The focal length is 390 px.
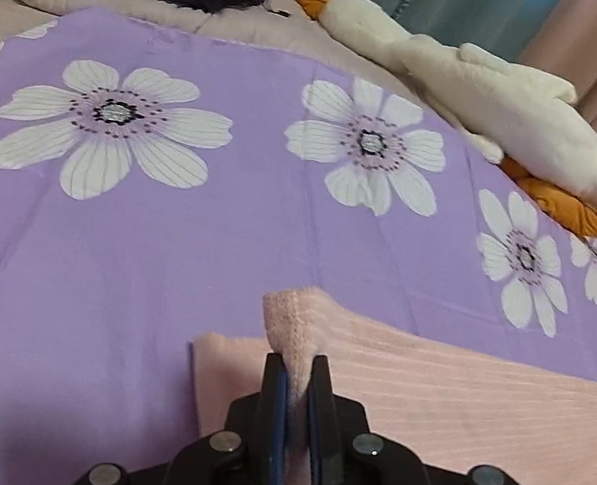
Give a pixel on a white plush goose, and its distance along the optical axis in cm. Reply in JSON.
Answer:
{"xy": [510, 108], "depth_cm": 58.0}

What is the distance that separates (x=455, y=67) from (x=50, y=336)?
0.725m

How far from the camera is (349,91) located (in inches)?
20.36

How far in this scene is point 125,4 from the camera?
449 millimetres

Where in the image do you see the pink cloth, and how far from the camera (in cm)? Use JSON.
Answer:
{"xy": [459, 400], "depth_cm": 16.1}

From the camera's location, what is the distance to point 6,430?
0.137 metres

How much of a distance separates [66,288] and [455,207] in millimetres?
469

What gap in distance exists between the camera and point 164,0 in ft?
1.536

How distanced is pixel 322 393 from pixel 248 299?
7.31 inches

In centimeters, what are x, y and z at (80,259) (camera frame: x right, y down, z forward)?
(-14.4, 0.9, 22.8)

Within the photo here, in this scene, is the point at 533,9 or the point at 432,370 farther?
the point at 533,9

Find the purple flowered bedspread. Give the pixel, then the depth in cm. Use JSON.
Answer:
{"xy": [47, 267], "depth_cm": 21.0}

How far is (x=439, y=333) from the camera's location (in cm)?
34.9

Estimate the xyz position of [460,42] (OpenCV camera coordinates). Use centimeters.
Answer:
(55.2, -70.0, 113.6)

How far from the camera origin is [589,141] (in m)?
0.565

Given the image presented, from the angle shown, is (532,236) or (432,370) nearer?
(432,370)

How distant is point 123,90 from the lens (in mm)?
377

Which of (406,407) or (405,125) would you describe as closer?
(406,407)

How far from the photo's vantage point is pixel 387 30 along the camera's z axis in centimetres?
70.8

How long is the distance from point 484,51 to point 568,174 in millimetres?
277
